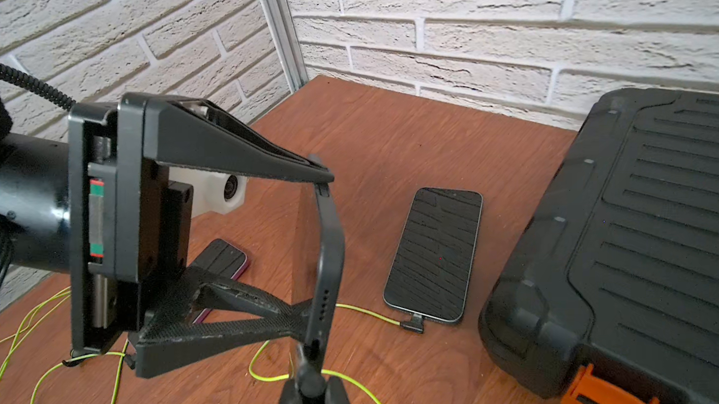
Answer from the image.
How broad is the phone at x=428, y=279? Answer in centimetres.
Roughly 6.9 centimetres
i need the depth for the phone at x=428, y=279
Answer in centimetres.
Roughly 30.5 centimetres
